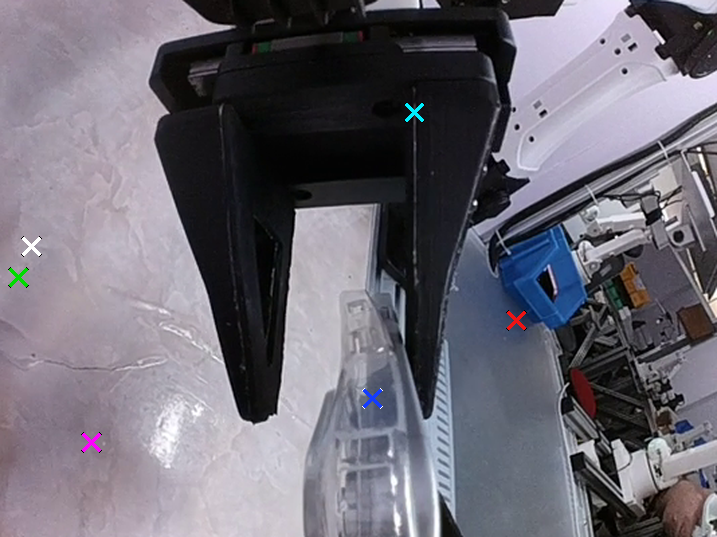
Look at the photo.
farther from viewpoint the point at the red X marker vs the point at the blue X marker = the point at the red X marker
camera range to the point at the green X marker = 175 mm
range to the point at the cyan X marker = 104 mm
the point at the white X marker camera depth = 187 mm
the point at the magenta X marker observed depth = 172 mm
